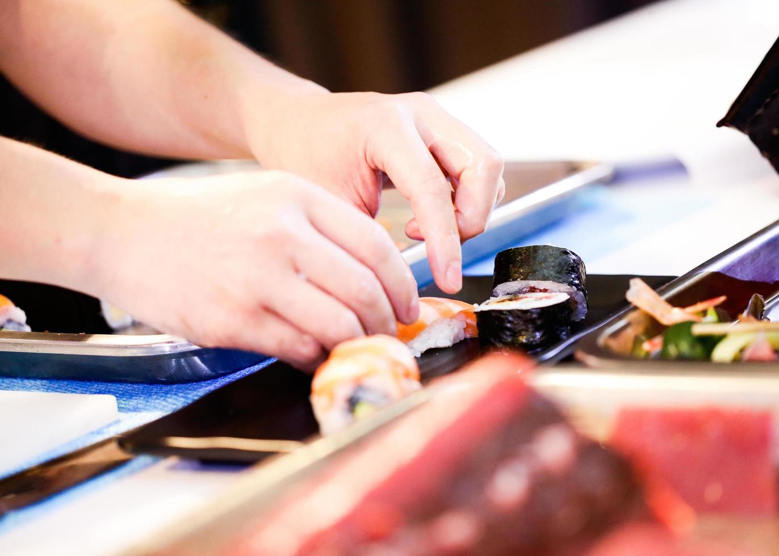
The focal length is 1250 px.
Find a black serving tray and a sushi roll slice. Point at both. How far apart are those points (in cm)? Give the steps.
Black serving tray: pixel (290, 391), depth ≈ 57.5 cm
Sushi roll slice: pixel (361, 380), depth ≈ 50.6 cm
Gap across the image ≈ 3.6 cm
Depth gap = 57.5 - 50.6 = 6.9 cm
Total distance = √(gap across the image² + depth gap²) = √(3.6² + 6.9²) = 7.8 cm
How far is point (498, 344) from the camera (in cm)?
59.4
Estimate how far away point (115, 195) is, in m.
0.550
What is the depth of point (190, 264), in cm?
52.9
